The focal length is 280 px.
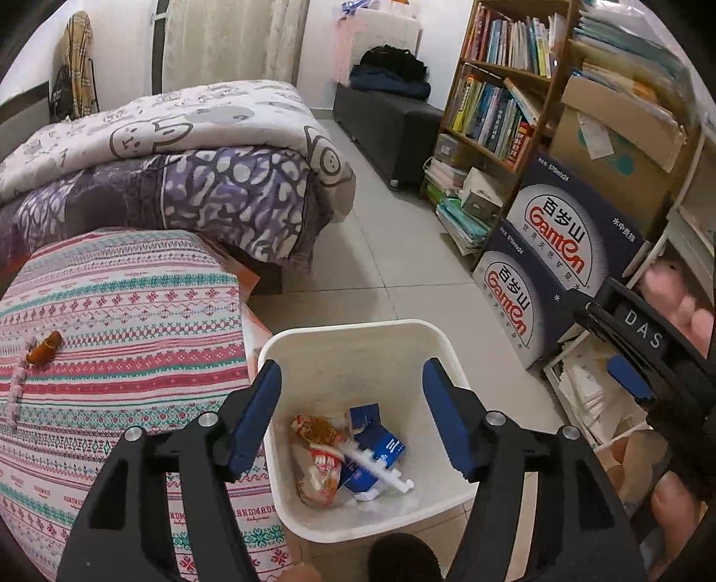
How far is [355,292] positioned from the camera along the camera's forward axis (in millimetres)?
725

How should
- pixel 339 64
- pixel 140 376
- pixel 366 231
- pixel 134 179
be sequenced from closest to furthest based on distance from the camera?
pixel 140 376 < pixel 134 179 < pixel 366 231 < pixel 339 64

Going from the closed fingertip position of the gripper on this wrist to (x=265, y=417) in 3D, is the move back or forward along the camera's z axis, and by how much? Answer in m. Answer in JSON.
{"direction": "back", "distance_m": 0.039}

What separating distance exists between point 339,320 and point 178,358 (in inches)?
17.32

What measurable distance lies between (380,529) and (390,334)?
0.734 ft

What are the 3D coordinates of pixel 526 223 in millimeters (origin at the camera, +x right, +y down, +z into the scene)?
(459, -195, 608)

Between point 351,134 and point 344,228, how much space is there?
1.082 m

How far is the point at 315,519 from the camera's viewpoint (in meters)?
0.333

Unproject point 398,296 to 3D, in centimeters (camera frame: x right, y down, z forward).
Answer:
(12.5, -0.1, 73.8)

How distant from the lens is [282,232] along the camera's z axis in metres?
0.448

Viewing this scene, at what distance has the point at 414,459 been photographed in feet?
1.254

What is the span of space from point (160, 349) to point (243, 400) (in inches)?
9.37

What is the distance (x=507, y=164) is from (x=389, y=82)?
1107 mm

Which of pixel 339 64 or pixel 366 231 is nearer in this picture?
pixel 366 231

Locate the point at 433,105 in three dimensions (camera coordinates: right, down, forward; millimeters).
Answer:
(487, -1153, 1318)

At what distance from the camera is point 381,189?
1.160m

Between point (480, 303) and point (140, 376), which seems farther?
point (480, 303)

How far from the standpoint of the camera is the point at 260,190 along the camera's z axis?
0.414 metres

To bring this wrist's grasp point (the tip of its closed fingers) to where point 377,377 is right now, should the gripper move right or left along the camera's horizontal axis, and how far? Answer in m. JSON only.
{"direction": "right", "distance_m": 0.038}

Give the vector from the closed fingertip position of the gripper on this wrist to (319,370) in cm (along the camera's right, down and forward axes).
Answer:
(-4.4, 6.3, 22.6)

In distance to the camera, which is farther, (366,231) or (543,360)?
(366,231)

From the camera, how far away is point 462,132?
0.837 m

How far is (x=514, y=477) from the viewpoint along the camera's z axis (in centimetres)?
4.8

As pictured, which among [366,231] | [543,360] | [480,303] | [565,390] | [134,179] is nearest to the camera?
[134,179]

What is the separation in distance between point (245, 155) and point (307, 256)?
0.737 ft

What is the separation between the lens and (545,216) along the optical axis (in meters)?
0.540

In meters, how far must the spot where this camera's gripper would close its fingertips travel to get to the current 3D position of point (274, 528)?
0.175
